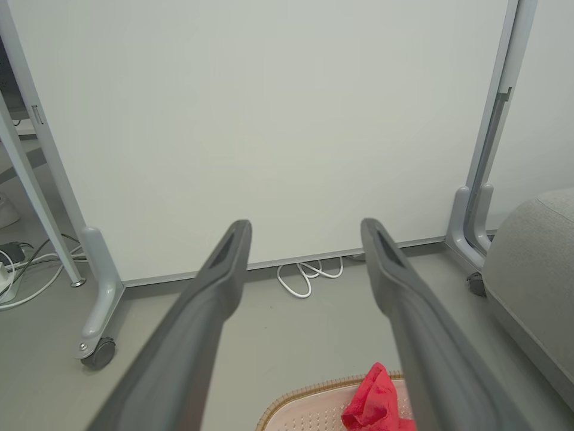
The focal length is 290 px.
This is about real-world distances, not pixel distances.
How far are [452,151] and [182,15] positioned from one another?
675mm

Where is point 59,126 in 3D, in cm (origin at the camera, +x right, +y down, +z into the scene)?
(-44.0, -17.3, 59.0)

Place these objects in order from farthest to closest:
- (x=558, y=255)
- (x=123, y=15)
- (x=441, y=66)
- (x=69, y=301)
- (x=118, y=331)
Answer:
1. (x=69, y=301)
2. (x=118, y=331)
3. (x=441, y=66)
4. (x=123, y=15)
5. (x=558, y=255)

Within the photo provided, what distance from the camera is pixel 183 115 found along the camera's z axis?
1.985 feet

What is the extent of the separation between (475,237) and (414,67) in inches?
21.38

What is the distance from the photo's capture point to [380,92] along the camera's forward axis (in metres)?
0.625

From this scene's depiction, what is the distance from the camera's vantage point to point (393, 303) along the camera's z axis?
7.2 cm

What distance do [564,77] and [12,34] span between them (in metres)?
1.183

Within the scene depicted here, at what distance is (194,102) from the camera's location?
595 millimetres

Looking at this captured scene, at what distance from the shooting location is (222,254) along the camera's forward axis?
9.5 centimetres

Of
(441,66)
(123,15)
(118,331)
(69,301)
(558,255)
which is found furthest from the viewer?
(69,301)

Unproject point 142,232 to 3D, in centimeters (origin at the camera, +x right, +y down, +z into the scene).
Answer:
(-34.0, 4.0, 72.3)

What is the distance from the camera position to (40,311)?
826 millimetres

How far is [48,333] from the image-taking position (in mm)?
756

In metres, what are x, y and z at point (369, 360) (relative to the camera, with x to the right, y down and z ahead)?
(0.178, 0.311, 0.619)

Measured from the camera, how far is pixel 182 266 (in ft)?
2.573

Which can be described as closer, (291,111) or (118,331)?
(291,111)

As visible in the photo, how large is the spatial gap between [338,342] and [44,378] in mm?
633

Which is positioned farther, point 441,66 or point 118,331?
point 118,331

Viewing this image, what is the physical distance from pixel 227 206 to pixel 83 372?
46.4 centimetres

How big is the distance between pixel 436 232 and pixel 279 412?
670 millimetres

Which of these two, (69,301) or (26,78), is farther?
(69,301)

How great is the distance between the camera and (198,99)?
59.4 cm
